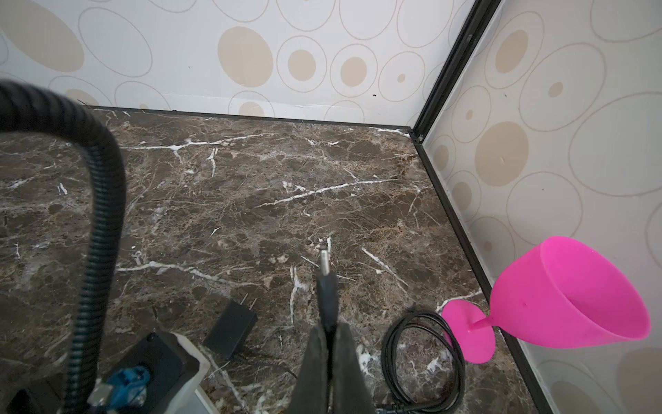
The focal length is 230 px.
Question: I want to know how far the black plug located at (327, 287) is from the table located at (251, 200). Answer in millimetres.
Answer: They're about 326mm apart.

Question: 700mm — is the table located at (251, 200) closer than that to the camera?
Answer: yes

Question: From the camera's point of view, which is nearer: the black plug located at (327, 287) or the spot at pixel (380, 75)?
Answer: The black plug located at (327, 287) is closer to the camera.

Question: What's the length of the vector from the spot at pixel (463, 386) to the spot at pixel (112, 47) (millimetres)?
Answer: My estimate is 744mm.

Question: depth of the spot at pixel (112, 47)
Answer in millimetres.
Answer: 423mm.

Question: Give the depth of the spot at pixel (463, 386) relative to the camera. Answer in millimetres.
Answer: Roughly 276mm.

Question: If you measured straight from the spot at pixel (381, 100) to the spot at pixel (289, 244) with a ruler, what would you get (millimetres)?
Answer: Close to 400mm.

Question: Any idea how far the spot at pixel (486, 32) is from the spot at pixel (380, 75) (millimetres)?
Answer: It comes to 202mm.

